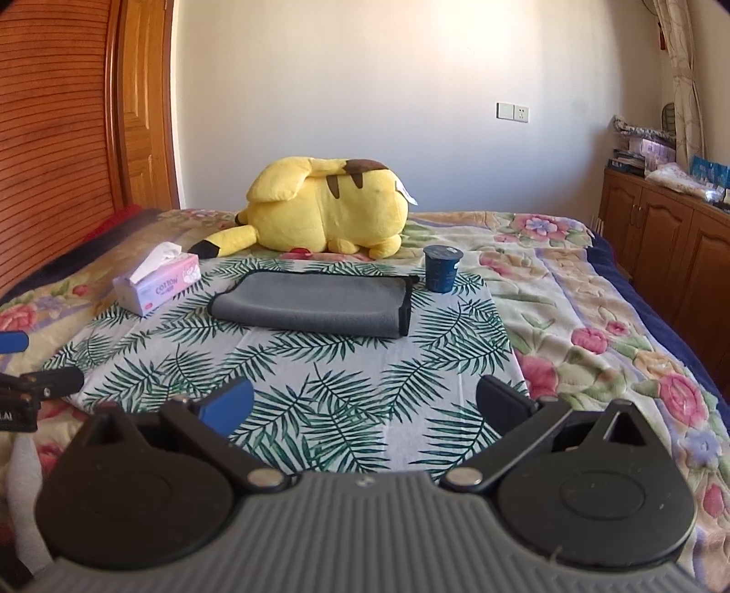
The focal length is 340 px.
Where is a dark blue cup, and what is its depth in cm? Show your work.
Location: (442, 260)
Opposite edges: (435, 292), (444, 245)
Size in pixels = √((444 − 435)² + (292 − 245)²) = 48 px
True size ≈ 8.1 cm
Distance from the camera = focal length × true size ÷ size in pixels = 340 × 8.1 ÷ 48 = 57.4 cm
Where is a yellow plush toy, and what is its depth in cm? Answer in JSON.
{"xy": [315, 205], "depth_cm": 72.8}
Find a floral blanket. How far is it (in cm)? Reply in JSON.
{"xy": [581, 345], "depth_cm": 45.1}
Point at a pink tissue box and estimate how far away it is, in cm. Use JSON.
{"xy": [171, 278], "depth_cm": 51.4}
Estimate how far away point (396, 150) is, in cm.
158.5
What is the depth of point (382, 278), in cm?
58.2
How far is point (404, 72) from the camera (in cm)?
138.1
